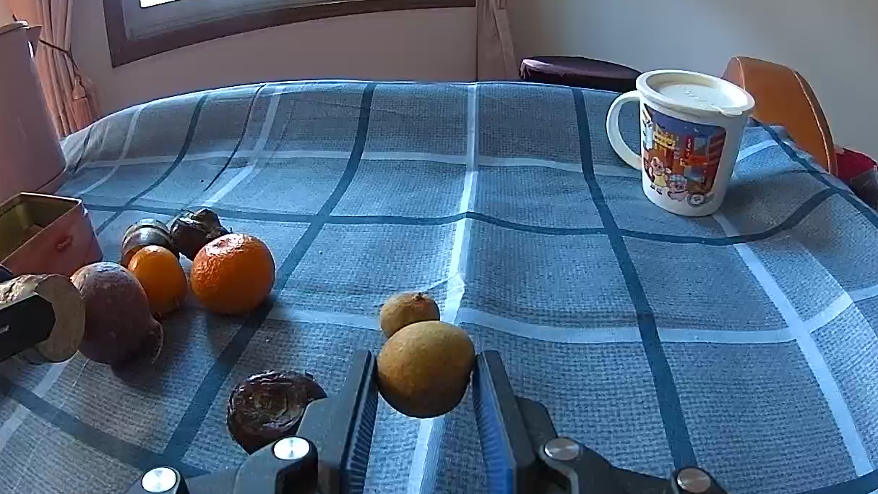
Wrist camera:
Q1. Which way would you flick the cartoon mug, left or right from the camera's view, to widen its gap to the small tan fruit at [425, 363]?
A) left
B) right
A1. B) right

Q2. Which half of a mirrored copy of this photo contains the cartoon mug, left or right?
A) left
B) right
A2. A) left

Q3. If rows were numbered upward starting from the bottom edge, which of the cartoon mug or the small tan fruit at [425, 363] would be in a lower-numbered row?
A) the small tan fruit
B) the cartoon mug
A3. A) the small tan fruit

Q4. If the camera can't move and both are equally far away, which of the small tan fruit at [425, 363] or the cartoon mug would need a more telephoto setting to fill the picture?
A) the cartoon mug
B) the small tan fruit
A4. B) the small tan fruit

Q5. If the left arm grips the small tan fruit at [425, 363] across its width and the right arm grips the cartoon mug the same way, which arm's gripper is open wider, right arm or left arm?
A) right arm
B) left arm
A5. A) right arm

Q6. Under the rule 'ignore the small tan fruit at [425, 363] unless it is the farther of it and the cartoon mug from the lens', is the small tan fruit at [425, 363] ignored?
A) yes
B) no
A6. A) yes

